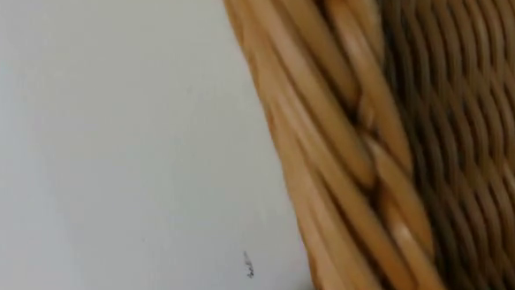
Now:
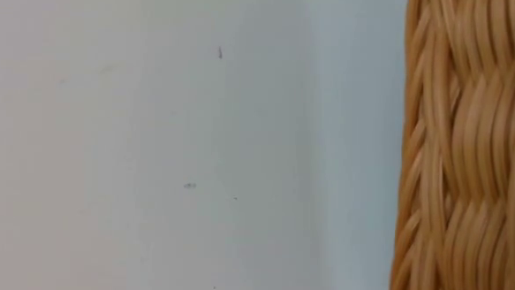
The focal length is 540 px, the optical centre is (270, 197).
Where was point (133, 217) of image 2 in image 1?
out of view
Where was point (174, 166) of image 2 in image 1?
out of view
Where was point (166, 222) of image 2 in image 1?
out of view
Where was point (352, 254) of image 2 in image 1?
out of view
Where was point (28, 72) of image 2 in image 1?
out of view
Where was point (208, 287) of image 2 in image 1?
out of view
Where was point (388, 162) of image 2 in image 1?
out of view
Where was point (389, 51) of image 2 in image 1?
out of view
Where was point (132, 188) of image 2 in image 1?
out of view
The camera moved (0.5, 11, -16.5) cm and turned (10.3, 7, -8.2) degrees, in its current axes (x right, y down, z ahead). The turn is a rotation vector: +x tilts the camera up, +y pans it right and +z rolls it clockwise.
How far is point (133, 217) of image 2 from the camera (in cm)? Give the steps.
In image 1: out of view, so can't triangulate
Depth: about 26.3 cm
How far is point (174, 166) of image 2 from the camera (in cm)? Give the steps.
In image 1: out of view, so can't triangulate
Depth: about 27.6 cm
